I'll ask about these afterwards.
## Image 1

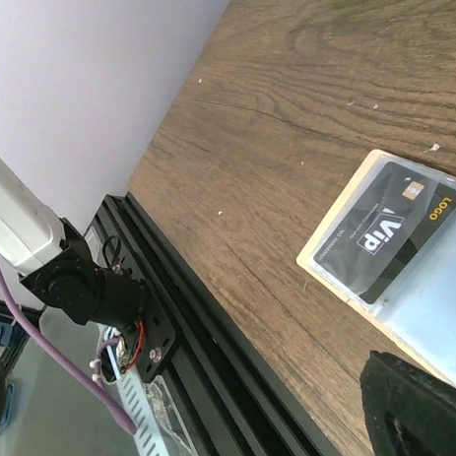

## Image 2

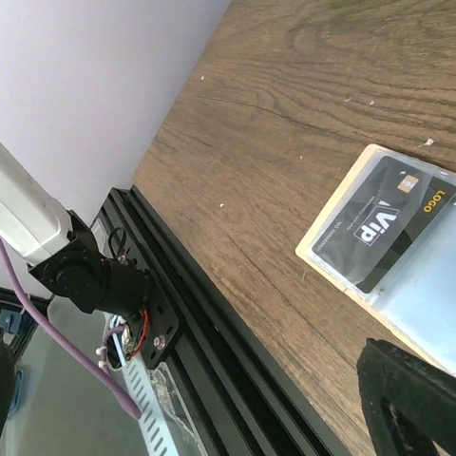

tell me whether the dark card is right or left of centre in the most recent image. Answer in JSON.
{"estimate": "right"}

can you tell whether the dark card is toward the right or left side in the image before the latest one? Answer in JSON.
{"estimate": "right"}

